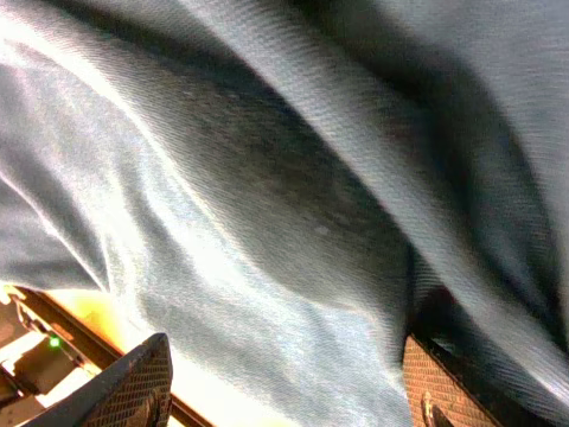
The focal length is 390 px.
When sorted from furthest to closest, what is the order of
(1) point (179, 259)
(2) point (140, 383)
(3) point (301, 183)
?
(1) point (179, 259), (3) point (301, 183), (2) point (140, 383)

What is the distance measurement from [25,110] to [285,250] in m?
0.194

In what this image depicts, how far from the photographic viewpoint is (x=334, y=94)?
3.31 inches

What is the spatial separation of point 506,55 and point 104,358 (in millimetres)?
544

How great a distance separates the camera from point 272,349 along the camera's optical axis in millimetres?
187

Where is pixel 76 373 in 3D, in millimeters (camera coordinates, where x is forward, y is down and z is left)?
(518, 213, 278)

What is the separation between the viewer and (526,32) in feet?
0.239

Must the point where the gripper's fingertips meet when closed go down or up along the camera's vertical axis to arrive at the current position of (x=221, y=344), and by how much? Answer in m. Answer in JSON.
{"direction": "down", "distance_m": 0.033}

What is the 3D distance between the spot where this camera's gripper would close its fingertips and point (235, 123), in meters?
0.060

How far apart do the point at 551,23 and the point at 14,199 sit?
0.306 m

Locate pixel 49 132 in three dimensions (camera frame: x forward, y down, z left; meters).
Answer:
(0.213, -0.045, 0.129)

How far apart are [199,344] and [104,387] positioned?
142mm

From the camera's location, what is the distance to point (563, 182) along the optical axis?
0.275ft

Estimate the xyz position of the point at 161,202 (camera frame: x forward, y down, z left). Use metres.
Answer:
(0.181, -0.005, 0.057)

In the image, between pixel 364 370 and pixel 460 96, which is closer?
pixel 460 96

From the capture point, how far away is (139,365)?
75mm

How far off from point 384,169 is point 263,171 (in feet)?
0.102

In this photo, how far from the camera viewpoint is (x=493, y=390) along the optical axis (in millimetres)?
64

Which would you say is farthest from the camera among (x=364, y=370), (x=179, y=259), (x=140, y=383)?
(x=179, y=259)

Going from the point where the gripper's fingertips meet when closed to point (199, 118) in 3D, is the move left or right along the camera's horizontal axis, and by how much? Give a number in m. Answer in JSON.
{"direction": "left", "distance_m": 0.025}

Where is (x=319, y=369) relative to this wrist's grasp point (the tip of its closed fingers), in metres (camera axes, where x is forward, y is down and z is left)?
(0.083, 0.038, -0.014)

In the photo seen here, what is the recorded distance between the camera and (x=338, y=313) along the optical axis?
158 millimetres

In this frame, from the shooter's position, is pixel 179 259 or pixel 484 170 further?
pixel 179 259

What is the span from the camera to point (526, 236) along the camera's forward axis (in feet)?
0.313

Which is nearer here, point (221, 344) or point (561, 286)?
point (561, 286)

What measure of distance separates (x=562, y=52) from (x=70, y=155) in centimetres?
22.0

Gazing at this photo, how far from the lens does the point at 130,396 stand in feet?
0.234
